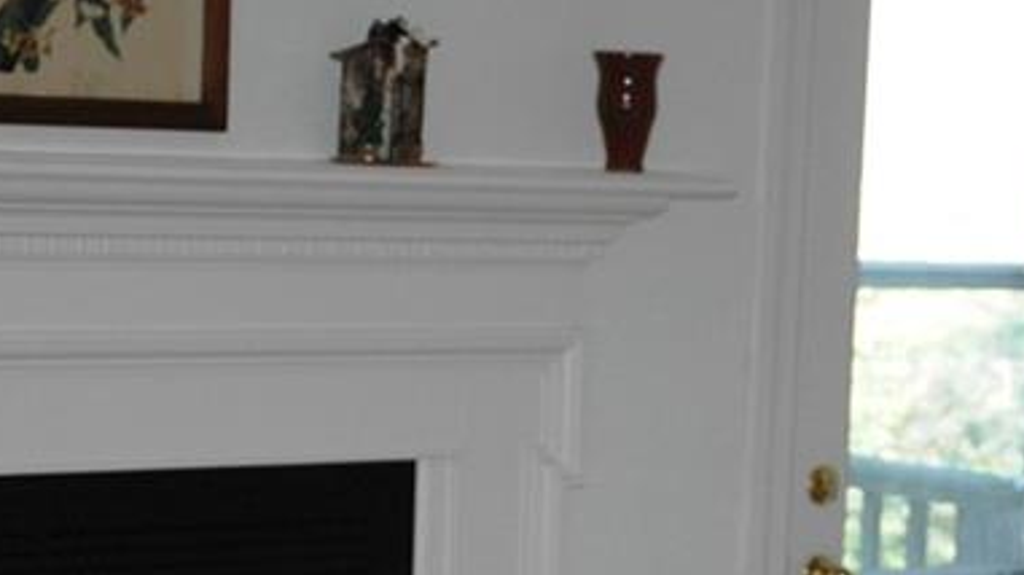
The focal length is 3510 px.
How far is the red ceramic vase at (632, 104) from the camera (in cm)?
502.7
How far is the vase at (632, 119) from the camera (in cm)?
502.7
